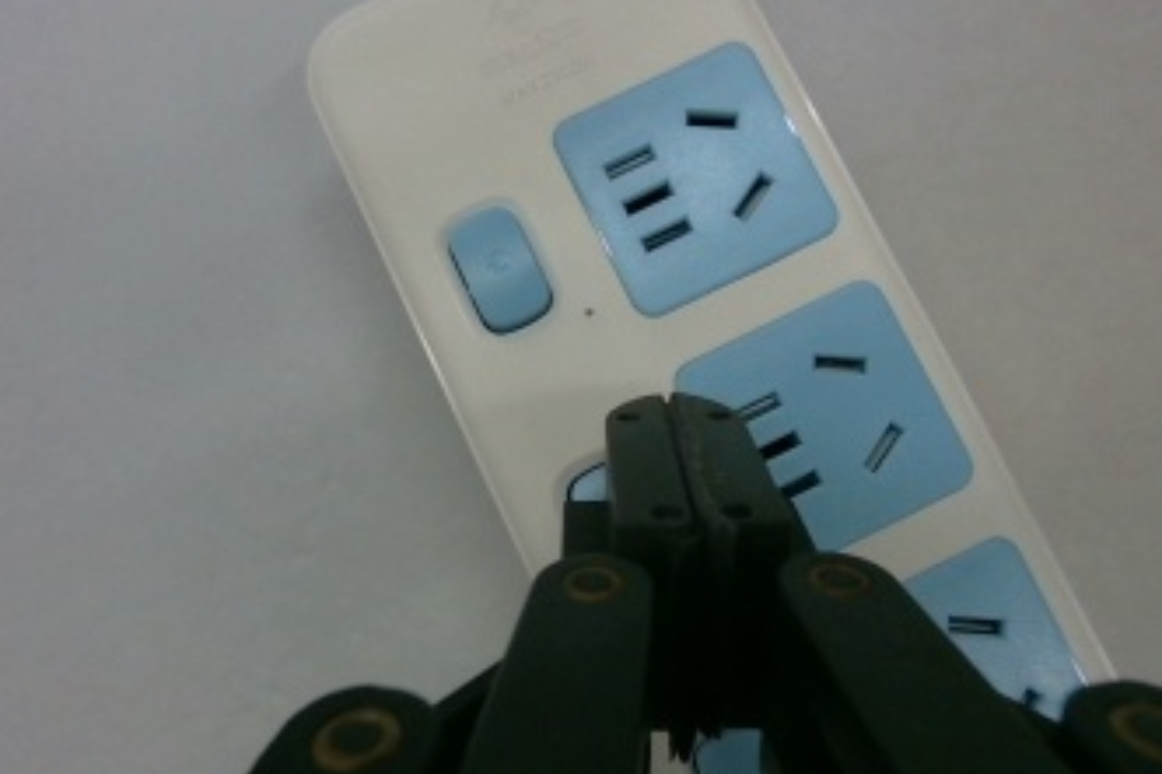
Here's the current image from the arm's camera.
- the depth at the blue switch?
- 11.4cm.
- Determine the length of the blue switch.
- 1.8cm.
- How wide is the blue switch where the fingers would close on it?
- 1.2cm.
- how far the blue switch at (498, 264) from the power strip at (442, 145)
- 2.2cm.
